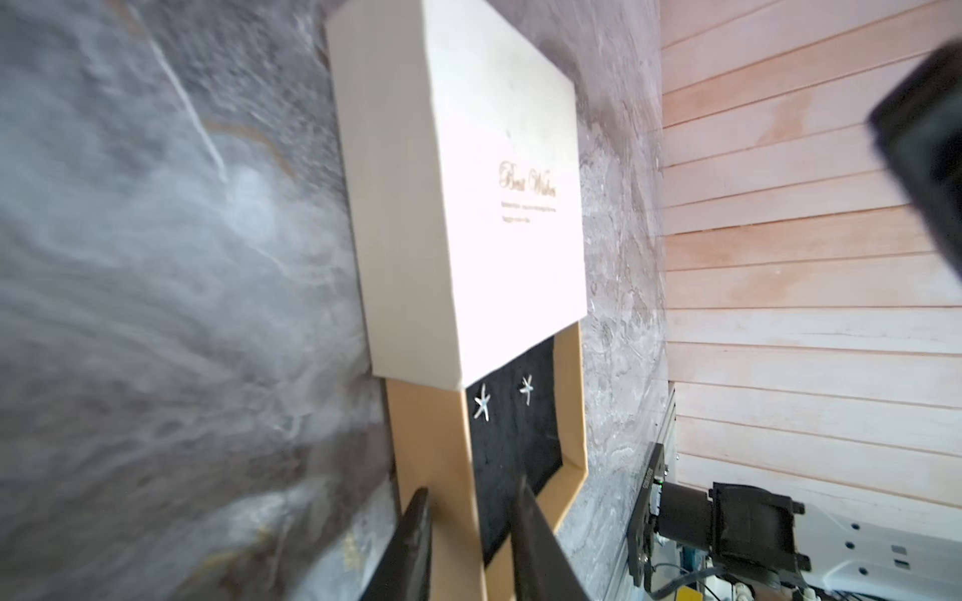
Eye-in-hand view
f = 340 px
1. Looking at this frame, should the TCP go left to align with the cream card sleeve at pixel x=510, y=156? Write 1 for yes and 0 for no.
0
2. How far should I advance the hand so its fingertips are level with the cream card sleeve at pixel x=510, y=156? Reply in plain English.
Along where the gripper points, the separation between its tips and the cream card sleeve at pixel x=510, y=156 is 0.040m.
